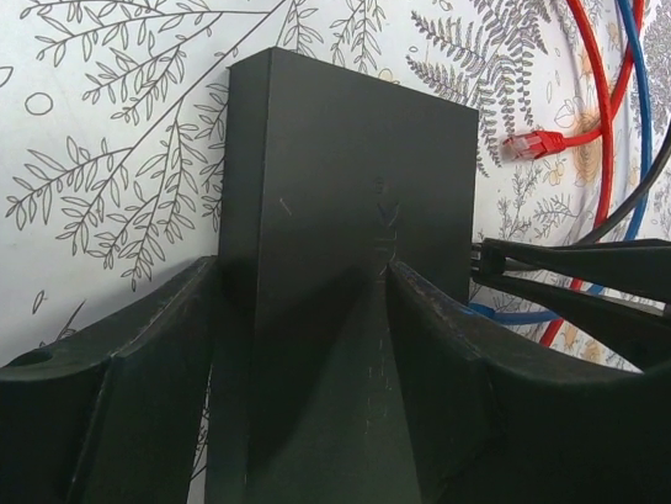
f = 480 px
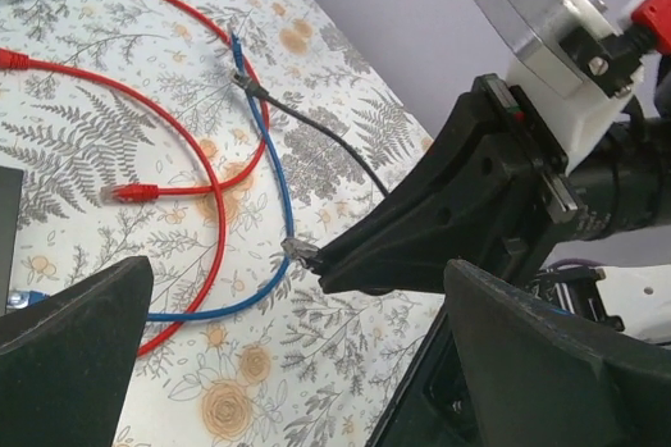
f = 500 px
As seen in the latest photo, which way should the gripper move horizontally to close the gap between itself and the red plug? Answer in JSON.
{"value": "left"}
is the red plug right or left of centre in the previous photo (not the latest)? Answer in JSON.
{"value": "right"}
